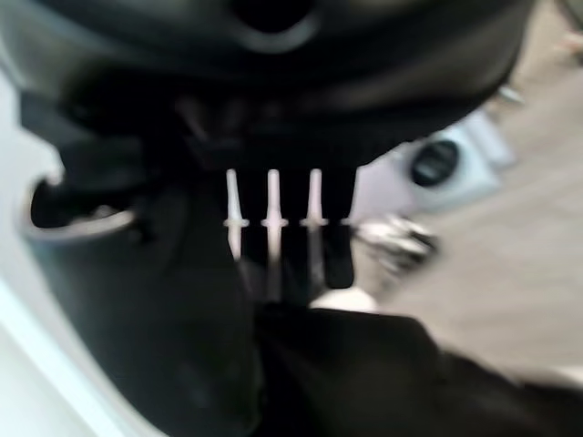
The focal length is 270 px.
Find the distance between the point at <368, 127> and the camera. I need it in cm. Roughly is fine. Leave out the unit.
6
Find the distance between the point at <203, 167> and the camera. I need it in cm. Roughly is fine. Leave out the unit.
7
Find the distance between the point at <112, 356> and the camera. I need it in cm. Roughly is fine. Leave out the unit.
7
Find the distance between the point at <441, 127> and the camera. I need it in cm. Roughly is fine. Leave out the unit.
6
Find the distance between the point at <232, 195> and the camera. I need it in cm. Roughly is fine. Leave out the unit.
12
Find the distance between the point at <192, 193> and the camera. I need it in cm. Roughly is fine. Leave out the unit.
6
